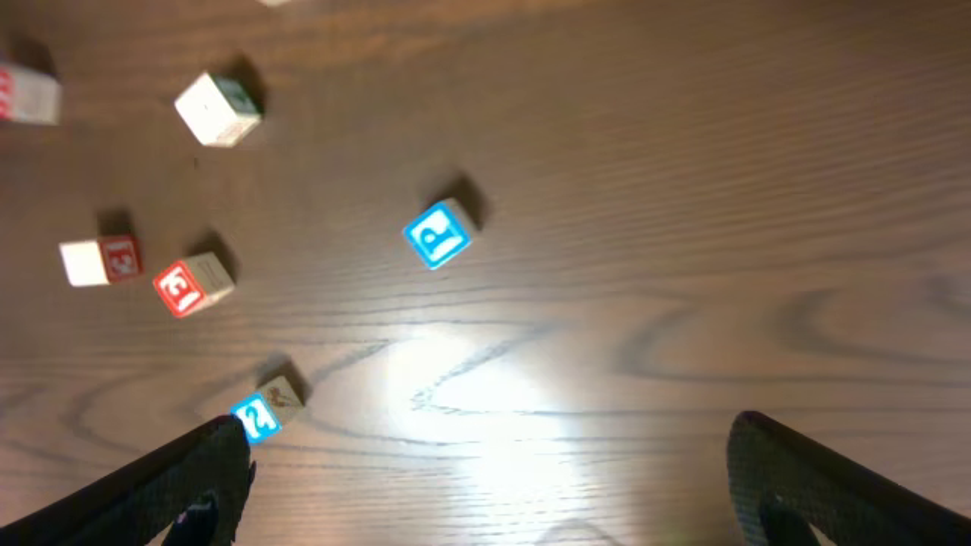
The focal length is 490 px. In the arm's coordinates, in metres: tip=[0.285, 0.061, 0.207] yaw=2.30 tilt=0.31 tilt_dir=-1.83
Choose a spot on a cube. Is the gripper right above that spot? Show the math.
Cube: at (102, 263)
Where the gripper would land: (543, 266)
Gap right in the image ≈ -0.294 m
Gap up in the image ≈ -0.002 m
Image right, in the arm's axes = (cos(yaw), sin(yaw)) = (cos(2.30), sin(2.30)) = (-0.666, 0.746)
Image up, in the arm's axes = (-sin(yaw), cos(yaw)) = (-0.746, -0.666)
Move = gap right × image right + gap up × image up = -0.294 × (-0.666, 0.746) + (-0.002) × (-0.746, -0.666) = (0.197, -0.218) m
New position = tip + move = (0.285, 0.061) + (0.197, -0.218) = (0.482, -0.157) m
Length of the move = √(0.197² + (-0.218)²) = 0.294 m
Lined up (within 0.02 m)? 0.294 ≥ 0.02, so no
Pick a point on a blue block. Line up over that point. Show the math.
Blue block: at (261, 423)
Where the gripper would land: (543, 266)
Gap right in the image ≈ -0.185 m
Gap up in the image ≈ -0.110 m
Image right, in the arm's axes = (cos(yaw), sin(yaw)) = (cos(2.30), sin(2.30)) = (-0.666, 0.746)
Image up, in the arm's axes = (-sin(yaw), cos(yaw)) = (-0.746, -0.666)
Move = gap right × image right + gap up × image up = -0.185 × (-0.666, 0.746) + (-0.110) × (-0.746, -0.666) = (0.205, -0.065) m
New position = tip + move = (0.285, 0.061) + (0.205, -0.065) = (0.490, -0.004) m
Length of the move = √(0.205² + (-0.065)²) = 0.215 m
Lined up to begin with (within 0.02 m)? 0.215 ≥ 0.02, so no
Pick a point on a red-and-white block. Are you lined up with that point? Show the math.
Red-and-white block: at (28, 88)
Where the gripper would land: (543, 266)
Gap right in the image ≈ -0.342 m
Gap up in the image ≈ 0.114 m
Image right, in the arm's axes = (cos(yaw), sin(yaw)) = (cos(2.30), sin(2.30)) = (-0.666, 0.746)
Image up, in the arm's axes = (-sin(yaw), cos(yaw)) = (-0.746, -0.666)
Move = gap right × image right + gap up × image up = -0.342 × (-0.666, 0.746) + 0.114 × (-0.746, -0.666) = (0.143, -0.331) m
New position = tip + move = (0.285, 0.061) + (0.143, -0.331) = (0.428, -0.270) m
Length of the move = √(0.143² + (-0.331)²) = 0.361 m
Lined up (within 0.02 m)? 0.361 ≥ 0.02, so no
